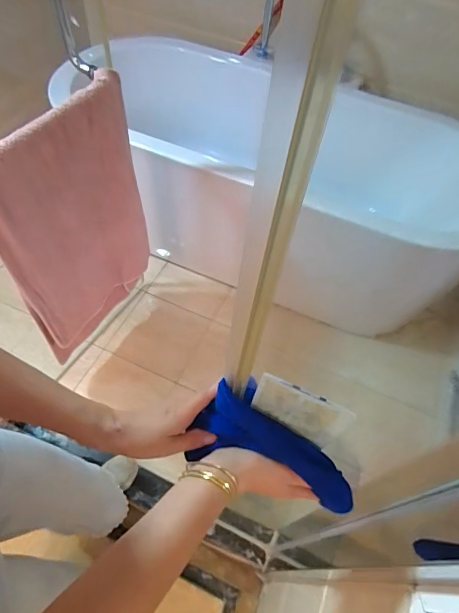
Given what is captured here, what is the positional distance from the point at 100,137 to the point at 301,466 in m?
0.867

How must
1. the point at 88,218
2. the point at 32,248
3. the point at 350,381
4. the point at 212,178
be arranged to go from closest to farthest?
the point at 32,248
the point at 88,218
the point at 212,178
the point at 350,381

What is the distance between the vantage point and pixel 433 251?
1.246 meters

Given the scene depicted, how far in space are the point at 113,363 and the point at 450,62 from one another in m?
1.815

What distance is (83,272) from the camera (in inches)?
43.40

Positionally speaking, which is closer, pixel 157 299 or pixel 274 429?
pixel 274 429

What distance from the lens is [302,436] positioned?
0.372 m

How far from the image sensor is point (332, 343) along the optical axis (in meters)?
1.607

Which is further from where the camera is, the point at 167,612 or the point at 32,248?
the point at 167,612

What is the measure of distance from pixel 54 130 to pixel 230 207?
723 millimetres

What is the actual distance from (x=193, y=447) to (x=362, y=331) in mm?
1323

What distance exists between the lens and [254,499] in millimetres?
1207

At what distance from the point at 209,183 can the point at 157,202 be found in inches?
10.08

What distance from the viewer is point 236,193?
1345mm

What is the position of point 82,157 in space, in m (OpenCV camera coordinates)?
(-0.337, -0.341, 0.906)

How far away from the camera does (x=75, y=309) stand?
1.128 m

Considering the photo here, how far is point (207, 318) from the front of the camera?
5.278ft

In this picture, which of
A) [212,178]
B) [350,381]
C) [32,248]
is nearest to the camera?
[32,248]

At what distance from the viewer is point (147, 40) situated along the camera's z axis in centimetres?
165.3

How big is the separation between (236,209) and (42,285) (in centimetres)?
72.1

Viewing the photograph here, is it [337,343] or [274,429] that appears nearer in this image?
[274,429]

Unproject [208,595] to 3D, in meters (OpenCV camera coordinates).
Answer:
(-0.057, 0.802, 1.096)

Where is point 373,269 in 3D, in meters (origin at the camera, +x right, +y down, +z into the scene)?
(0.507, -0.130, 1.391)
